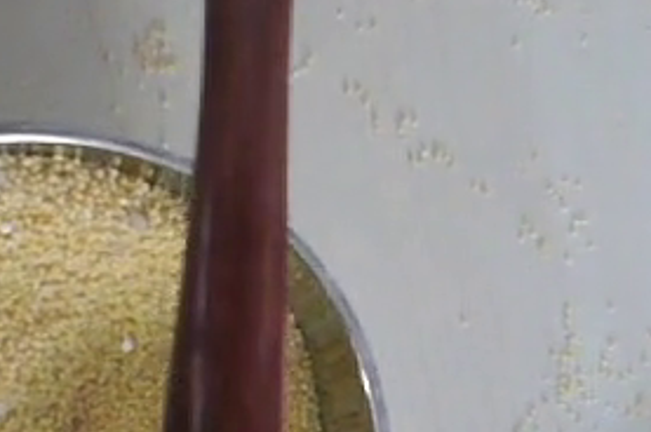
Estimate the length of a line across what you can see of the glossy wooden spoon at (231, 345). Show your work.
True span ≈ 1.0 cm
Edge pixels: (174, 342), (282, 348)
Span in the image = √((282 − 174)² + (348 − 342)²) = 108 px
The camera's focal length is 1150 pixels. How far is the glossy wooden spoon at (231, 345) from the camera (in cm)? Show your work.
Distance from the camera = focal length × true span ÷ span in the image = 1150 × 1.0 ÷ 108 = 10.6 cm
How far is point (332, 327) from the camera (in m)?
0.227
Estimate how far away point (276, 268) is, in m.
0.111
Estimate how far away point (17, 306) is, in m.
0.220
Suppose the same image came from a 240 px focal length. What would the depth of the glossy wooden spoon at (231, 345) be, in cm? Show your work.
Distance from the camera = focal length × true span ÷ span in the image = 240 × 1.0 ÷ 108 = 2.2 cm
